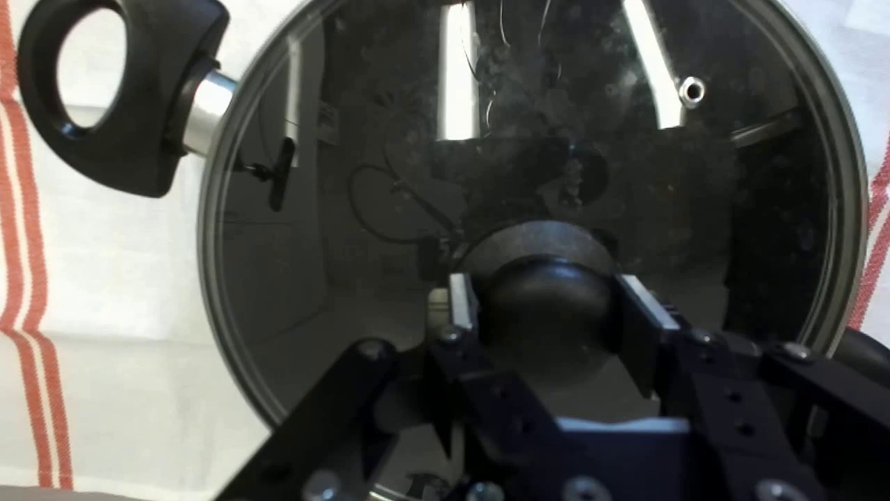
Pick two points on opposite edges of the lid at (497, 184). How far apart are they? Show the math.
Physical size ≈ 25.8 cm
Edge pixels: (201, 223), (856, 138)
Apparent size = sqrt((856 - 201)^2 + (223 - 138)^2) = 660 px
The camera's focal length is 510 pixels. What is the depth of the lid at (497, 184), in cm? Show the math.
Depth = focal length * physical size / apparent size = 510 * 25.8 / 660 = 19.9 cm
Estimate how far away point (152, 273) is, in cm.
34.3
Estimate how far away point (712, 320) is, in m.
0.211
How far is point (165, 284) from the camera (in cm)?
34.5
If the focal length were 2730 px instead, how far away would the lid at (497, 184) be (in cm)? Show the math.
Depth = focal length * physical size / apparent size = 2730 * 25.8 / 660 = 106.7 cm
